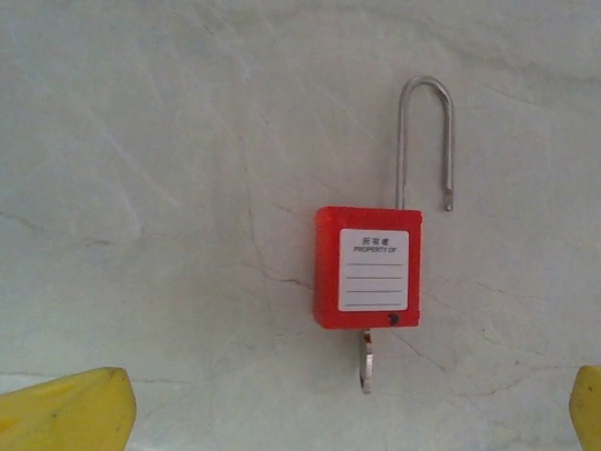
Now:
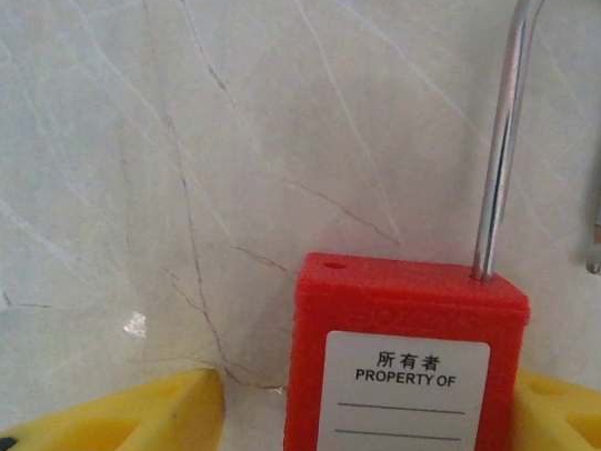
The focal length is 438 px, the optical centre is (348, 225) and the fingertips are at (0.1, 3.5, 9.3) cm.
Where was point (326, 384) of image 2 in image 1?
[341, 255]
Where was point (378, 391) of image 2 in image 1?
[364, 256]
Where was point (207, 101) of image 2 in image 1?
[260, 130]
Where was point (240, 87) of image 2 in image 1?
[275, 123]
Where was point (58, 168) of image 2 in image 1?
[180, 159]
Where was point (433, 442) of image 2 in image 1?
[390, 280]
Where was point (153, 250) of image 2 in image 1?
[227, 202]
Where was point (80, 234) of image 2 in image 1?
[188, 195]
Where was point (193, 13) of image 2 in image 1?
[255, 89]
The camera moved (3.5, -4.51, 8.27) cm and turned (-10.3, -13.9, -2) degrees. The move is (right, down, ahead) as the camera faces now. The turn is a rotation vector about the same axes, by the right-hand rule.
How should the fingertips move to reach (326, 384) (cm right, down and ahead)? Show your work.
In image 1: (341, 255)
Lens distortion: small
Corrected for the turn = (341, 255) rotated by (10.3, 13.9, 2) degrees = (450, 177)
Parallax in y = 177 - 384 = -207 px
Pixels from centre = 177 - 225 = -48 px
Depth = (focal length * move down - pixels from centre * move ahead) / parallax = (438 * (-4.51) - (-48) * 8.27) / (-207) = (-1975.38 - (-396.96)) / (-207) = -1578.42 / (-207) = 7.6 cm
Right of the camera = (x - centre x) * depth / focal length = (326 - 348) * 7.6 / 438 = -0.4 cm
Down from the camera = (y - centre y) * depth / focal length = (384 - 225) * 7.6 / 438 = 2.8 cm
From the fingertips = (right, down, depth) - fingertips = (-0.4, 2.8, 7.6) - (0.1, 3.5, 9.3) = (-0.5, -0.7, -1.7) cm
If I closed now, would that point be between the fingertips? maybe
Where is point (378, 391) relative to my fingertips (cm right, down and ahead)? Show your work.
In image 1: (364, 256)
Lens distortion: small
Corrected for the turn = (364, 256) rotated by (10.3, 13.9, 2) degrees = (474, 179)
Parallax in y = 179 - 391 = -212 px
Pixels from centre = 179 - 225 = -46 px
Depth = (focal length * move down - pixels from centre * move ahead) / parallax = (438 * (-4.51) - (-46) * 8.27) / (-212) = (-1975.38 - (-380.42)) / (-212) = -1594.96 / (-212) = 7.5 cm
Right of the camera = (x - centre x) * depth / focal length = (378 - 348) * 7.5 / 438 = 0.5 cm
Down from the camera = (y - centre y) * depth / focal length = (391 - 225) * 7.5 / 438 = 2.8 cm
From the fingertips = (right, down, depth) - fingertips = (0.5, 2.8, 7.5) - (0.1, 3.5, 9.3) = (0.4, -0.7, -1.8) cm
If I closed now, would that point be between the fingertips? maybe
